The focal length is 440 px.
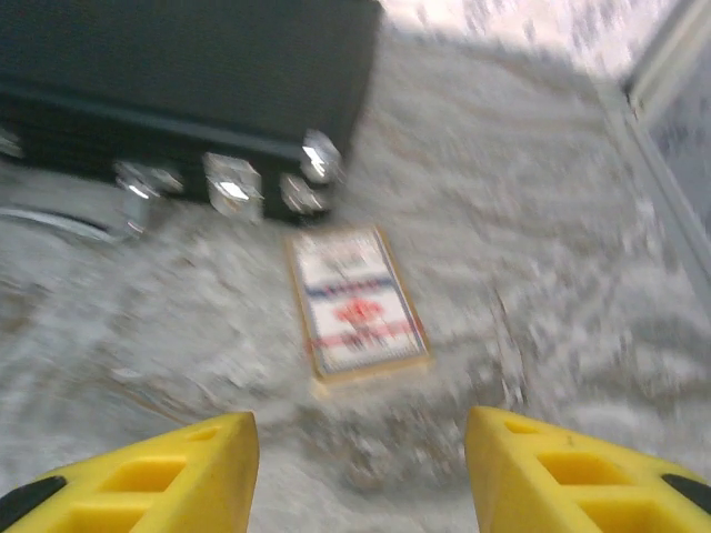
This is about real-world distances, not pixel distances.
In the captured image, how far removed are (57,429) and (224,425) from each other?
0.500 feet

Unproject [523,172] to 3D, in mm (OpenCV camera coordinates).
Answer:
(128, -73, 332)

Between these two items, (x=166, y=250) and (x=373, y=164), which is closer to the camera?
(x=166, y=250)

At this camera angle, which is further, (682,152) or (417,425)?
(682,152)

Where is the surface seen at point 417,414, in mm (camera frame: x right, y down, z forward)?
(29, 71, 209)

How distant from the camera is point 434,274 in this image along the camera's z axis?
0.261m

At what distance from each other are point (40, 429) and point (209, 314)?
0.280 feet

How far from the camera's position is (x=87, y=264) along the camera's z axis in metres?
0.236

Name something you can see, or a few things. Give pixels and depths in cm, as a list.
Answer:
- small printed card (356, 302): 22.2 cm

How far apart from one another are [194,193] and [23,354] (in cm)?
11.4

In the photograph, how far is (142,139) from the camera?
225 millimetres

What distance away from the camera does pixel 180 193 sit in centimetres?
24.9

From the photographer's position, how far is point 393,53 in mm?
418

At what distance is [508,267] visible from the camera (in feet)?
0.895

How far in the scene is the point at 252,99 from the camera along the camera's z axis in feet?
0.773

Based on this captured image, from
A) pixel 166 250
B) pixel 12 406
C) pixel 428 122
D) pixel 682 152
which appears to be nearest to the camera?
pixel 12 406

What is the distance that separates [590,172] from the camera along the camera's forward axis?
0.343 m

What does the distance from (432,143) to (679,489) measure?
30.7 centimetres
